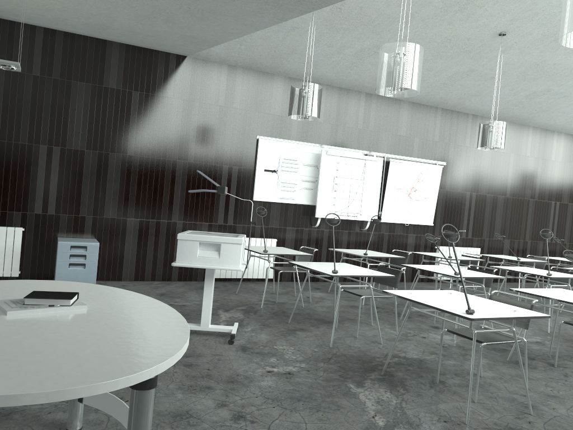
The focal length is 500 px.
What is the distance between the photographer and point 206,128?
7.30 meters

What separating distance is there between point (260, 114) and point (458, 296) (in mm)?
4791

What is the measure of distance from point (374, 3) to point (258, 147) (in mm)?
2625

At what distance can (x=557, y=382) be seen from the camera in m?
3.97

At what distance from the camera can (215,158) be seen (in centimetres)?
737

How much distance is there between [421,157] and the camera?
903 cm

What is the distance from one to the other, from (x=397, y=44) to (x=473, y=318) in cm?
227

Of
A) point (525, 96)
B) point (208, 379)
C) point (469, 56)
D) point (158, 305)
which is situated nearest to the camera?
point (158, 305)

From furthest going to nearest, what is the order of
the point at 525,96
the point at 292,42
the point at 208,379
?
the point at 525,96, the point at 292,42, the point at 208,379

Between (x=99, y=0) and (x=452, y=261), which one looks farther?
(x=452, y=261)

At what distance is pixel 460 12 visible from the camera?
649cm

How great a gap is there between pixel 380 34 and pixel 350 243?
3390mm

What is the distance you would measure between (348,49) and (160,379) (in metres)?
5.48

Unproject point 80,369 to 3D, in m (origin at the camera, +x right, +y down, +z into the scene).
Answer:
(-0.57, 0.43, 1.37)

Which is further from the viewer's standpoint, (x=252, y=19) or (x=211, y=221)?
(x=211, y=221)

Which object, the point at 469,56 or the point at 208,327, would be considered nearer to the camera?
the point at 208,327

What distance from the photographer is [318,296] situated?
6.93m

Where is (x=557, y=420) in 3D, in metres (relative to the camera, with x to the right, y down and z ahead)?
(1.75, 1.32, 3.20)

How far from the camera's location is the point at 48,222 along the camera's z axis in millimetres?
6450

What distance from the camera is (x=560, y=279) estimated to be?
255 inches

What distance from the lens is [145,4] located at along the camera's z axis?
4.25 metres

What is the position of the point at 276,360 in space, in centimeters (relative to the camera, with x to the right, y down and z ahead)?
(-8, 116, 397)

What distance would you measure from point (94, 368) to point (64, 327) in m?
0.45
